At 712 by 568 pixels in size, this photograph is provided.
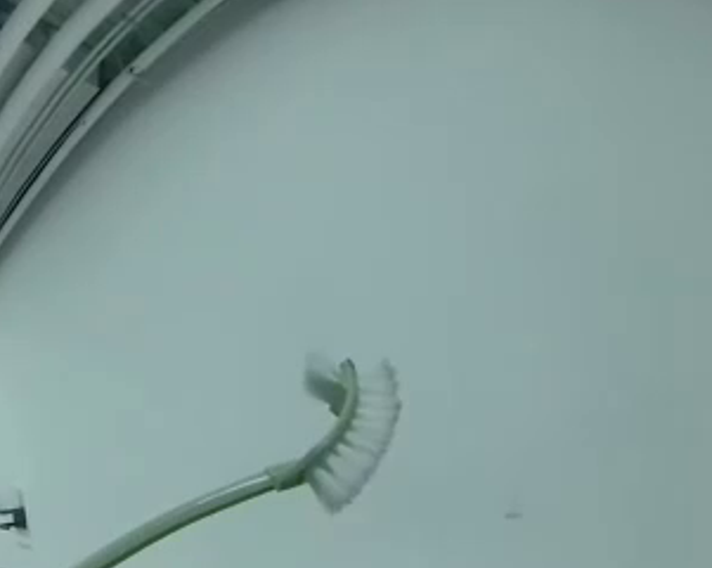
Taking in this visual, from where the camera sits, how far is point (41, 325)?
993mm

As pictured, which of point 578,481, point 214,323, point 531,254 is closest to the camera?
point 578,481

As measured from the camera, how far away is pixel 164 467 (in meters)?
0.628

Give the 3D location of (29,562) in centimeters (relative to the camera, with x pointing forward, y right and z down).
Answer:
(68.1, -120.5, 95.8)

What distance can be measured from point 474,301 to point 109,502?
0.952 metres

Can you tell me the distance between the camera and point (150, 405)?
0.698 metres

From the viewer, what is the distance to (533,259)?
1.834 feet

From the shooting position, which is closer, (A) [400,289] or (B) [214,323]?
(A) [400,289]

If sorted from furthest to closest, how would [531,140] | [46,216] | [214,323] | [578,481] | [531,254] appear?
[46,216] > [214,323] > [531,140] > [531,254] > [578,481]

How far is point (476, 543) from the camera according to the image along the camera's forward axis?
426 mm

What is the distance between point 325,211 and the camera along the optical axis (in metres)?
0.705

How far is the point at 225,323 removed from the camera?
2.290ft

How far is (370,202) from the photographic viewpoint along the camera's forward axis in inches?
26.82

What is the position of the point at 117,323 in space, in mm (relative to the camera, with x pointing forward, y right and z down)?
(825, -627, 67)

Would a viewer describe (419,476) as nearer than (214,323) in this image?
Yes

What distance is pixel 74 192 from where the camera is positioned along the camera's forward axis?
1.137 metres

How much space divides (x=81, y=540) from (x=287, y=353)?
2.861ft

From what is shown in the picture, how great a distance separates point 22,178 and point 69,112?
41.2 centimetres

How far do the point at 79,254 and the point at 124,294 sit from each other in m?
0.353

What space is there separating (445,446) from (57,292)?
128.2 cm

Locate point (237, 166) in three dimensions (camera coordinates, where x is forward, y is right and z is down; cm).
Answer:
(83.1, -25.7, -28.2)

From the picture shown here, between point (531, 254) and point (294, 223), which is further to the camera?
point (294, 223)
